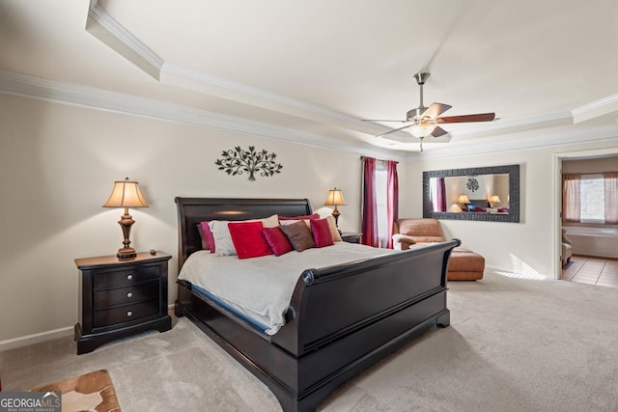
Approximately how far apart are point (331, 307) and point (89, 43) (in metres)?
2.62

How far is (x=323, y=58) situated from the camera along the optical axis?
9.01 feet

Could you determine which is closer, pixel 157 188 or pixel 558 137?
pixel 157 188

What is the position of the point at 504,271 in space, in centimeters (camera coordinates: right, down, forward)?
(365, 122, 550)

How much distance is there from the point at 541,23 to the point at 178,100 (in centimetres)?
342

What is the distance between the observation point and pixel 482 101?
12.6ft

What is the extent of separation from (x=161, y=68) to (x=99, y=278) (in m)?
2.05

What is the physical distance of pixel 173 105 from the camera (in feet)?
11.5

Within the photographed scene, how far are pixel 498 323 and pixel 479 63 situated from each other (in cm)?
271

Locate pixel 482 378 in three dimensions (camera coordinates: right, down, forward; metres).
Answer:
(1.30, 1.30, 2.21)

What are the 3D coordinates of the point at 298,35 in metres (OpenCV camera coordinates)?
(-0.08, -1.38, 2.38)

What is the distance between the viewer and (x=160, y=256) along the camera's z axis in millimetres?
3033

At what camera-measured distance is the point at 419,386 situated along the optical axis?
6.98 feet

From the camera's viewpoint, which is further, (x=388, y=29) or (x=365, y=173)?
(x=365, y=173)

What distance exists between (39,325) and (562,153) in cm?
737

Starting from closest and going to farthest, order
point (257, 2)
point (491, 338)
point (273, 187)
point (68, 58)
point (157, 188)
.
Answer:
point (257, 2) < point (68, 58) < point (491, 338) < point (157, 188) < point (273, 187)

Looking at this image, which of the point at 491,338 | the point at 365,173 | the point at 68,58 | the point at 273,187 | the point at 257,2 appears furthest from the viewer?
the point at 365,173

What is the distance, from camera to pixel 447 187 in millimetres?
6367

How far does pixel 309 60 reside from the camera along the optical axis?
2781mm

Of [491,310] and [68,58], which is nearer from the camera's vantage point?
[68,58]

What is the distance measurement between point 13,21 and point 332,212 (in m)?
4.27

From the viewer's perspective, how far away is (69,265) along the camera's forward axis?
295 centimetres

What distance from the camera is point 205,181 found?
3.84 m
